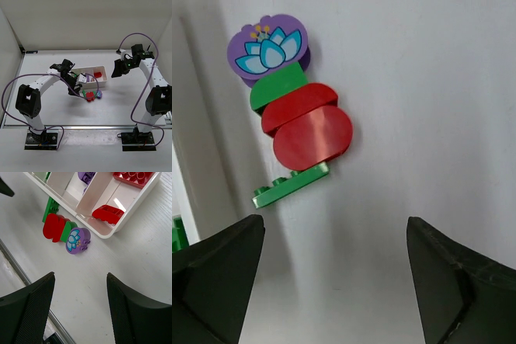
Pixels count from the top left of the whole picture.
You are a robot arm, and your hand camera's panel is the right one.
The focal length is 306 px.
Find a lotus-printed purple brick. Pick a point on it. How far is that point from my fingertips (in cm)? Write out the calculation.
Where the fingertips would meet: pixel (333, 223), depth ≈ 14.9 cm
Lotus-printed purple brick: pixel (269, 48), depth ≈ 23.0 cm
Ahead = object depth - fingertip depth = 23.0 - 14.9 = 8.1 cm
Right of the fingertips ≈ -5.2 cm
Down from the fingertips ≈ -12.4 cm
Total distance = sqrt(ahead^2 + right^2 + down^2) = sqrt(8.1^2 + (-5.2)^2 + (-12.4)^2) = 15.7 cm
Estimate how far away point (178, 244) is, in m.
0.243
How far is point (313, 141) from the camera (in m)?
0.233
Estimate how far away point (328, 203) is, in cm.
26.6
